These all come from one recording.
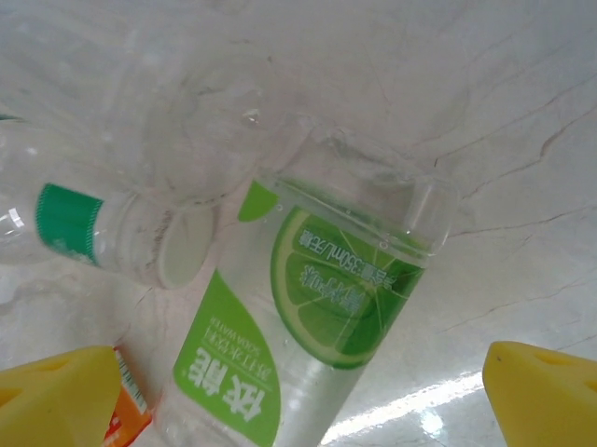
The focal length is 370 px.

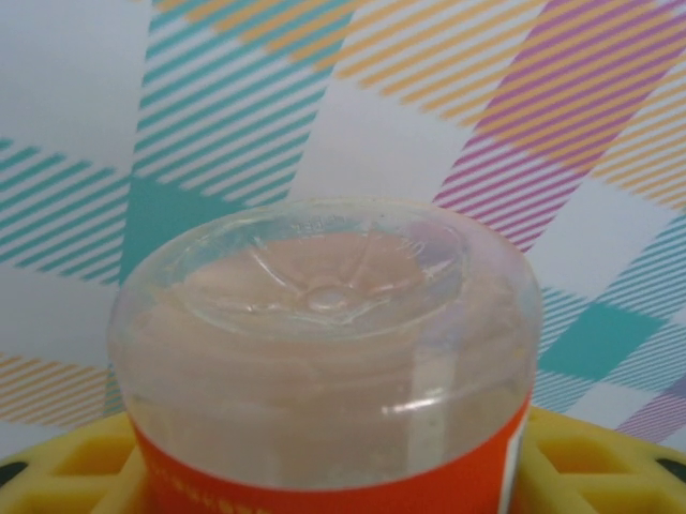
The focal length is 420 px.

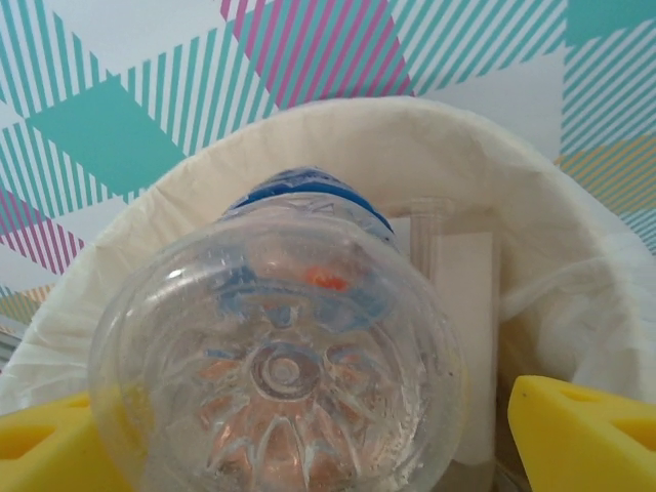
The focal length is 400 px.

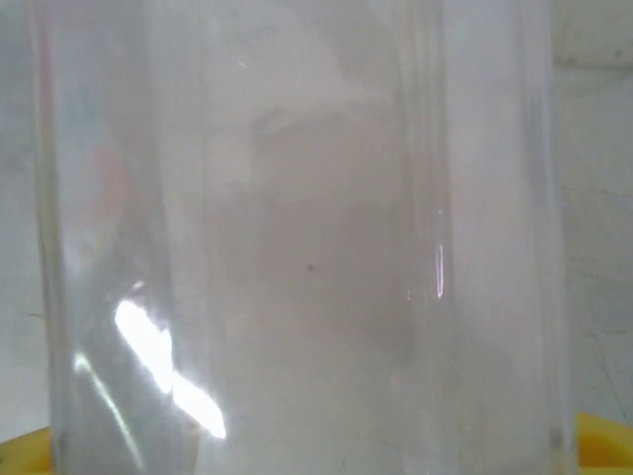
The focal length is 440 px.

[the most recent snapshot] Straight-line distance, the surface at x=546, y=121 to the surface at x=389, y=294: 4 inches.
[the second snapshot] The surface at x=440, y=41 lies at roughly 8 inches from the camera.
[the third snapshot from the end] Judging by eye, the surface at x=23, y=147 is 9 inches from the camera.
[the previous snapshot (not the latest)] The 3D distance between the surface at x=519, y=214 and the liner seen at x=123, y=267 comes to 9 inches.
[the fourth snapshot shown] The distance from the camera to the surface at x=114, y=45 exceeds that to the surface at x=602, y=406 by 5 inches.
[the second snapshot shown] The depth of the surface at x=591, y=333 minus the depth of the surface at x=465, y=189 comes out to 4 inches.
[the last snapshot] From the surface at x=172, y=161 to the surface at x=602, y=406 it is 9 inches.
